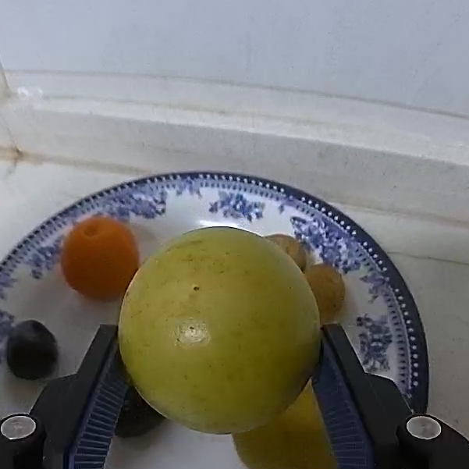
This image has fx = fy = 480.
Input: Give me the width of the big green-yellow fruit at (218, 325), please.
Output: ~4.5 cm
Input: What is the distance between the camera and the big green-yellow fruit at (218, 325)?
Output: ~9.6 cm
